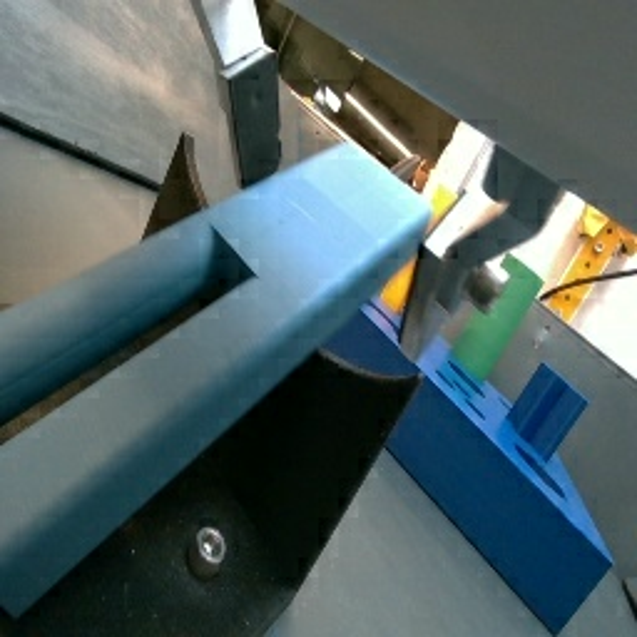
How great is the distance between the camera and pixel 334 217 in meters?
0.138

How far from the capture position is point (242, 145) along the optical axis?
0.495 feet

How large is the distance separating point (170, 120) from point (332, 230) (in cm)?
31.1

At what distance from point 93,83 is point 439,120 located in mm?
2945

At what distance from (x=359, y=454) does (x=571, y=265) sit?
54.3 cm

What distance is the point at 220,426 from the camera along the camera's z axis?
0.104 metres

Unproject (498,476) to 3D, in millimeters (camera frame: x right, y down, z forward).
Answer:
(121, 76, 248)

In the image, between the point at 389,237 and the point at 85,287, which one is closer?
the point at 85,287

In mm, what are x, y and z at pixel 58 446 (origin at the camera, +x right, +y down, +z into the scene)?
(-52, 20, 79)

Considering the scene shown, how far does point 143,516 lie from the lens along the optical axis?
0.367 feet

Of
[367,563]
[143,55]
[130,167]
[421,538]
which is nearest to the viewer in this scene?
[367,563]

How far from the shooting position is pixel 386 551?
191 mm

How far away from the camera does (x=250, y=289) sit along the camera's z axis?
0.113 m

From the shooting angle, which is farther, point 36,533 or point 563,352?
point 563,352

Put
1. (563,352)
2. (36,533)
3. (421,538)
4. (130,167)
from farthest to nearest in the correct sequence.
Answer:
(563,352) → (130,167) → (421,538) → (36,533)

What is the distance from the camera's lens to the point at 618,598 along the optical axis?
14.54 inches

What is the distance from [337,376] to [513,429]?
280 millimetres

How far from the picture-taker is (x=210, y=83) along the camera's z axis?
445 millimetres

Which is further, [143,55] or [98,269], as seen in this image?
[143,55]

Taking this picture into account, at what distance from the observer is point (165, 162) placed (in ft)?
1.204

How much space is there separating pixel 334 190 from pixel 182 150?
63 mm

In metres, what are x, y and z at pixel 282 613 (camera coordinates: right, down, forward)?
(-0.010, 0.075, 0.130)

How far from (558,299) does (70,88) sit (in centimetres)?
58.1
